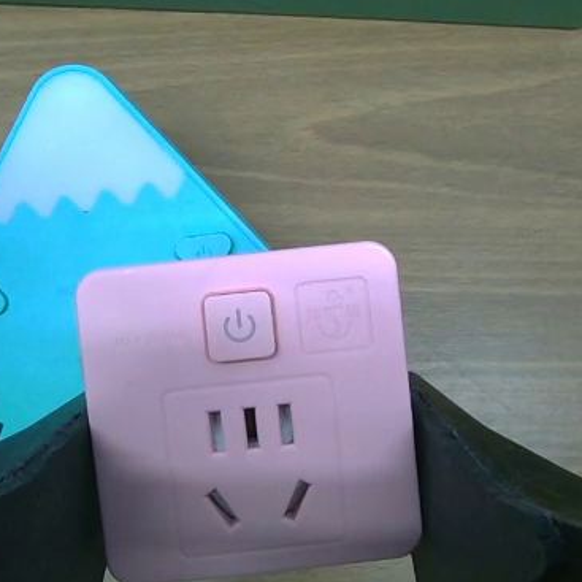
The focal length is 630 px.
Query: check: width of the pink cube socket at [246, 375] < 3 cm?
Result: no
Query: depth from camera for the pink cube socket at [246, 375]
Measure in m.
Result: 0.112
